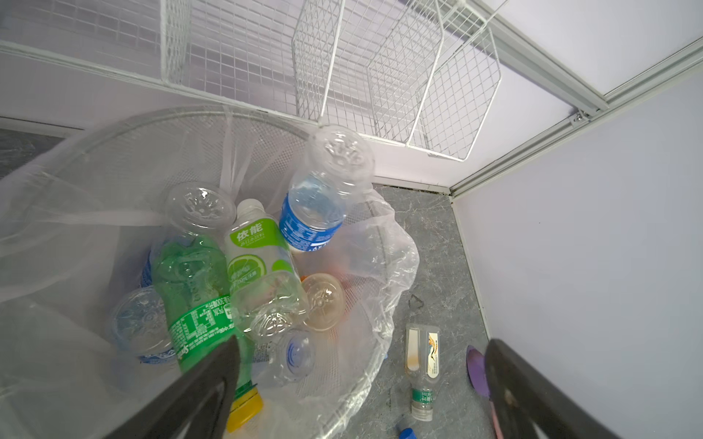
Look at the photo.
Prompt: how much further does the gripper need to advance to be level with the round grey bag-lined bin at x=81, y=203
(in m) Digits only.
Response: 0.10

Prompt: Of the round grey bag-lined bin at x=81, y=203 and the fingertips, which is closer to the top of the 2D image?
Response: the round grey bag-lined bin at x=81, y=203

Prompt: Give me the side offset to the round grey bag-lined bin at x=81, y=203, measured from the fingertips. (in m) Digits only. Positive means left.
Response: 0.19

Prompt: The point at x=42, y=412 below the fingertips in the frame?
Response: yes

